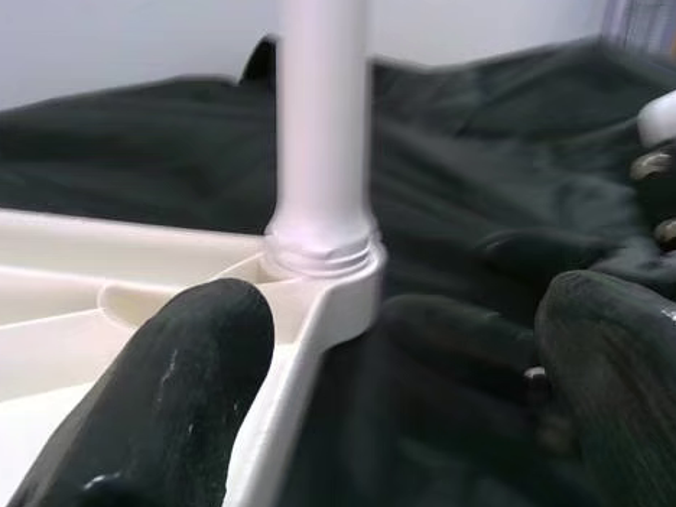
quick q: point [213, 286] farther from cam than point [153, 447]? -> yes
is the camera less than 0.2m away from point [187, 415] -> yes
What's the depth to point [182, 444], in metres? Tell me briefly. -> Point [182, 444] sits 0.062m from the camera.
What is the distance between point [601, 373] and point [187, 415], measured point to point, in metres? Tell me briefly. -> Going straight from point [601, 373] to point [187, 415] covers 0.052m.
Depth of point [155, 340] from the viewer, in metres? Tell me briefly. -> Point [155, 340] appears at a camera distance of 0.071m.
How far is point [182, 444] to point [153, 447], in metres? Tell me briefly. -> In the real scene, point [182, 444] and point [153, 447] are separated by 0.004m, point to point.
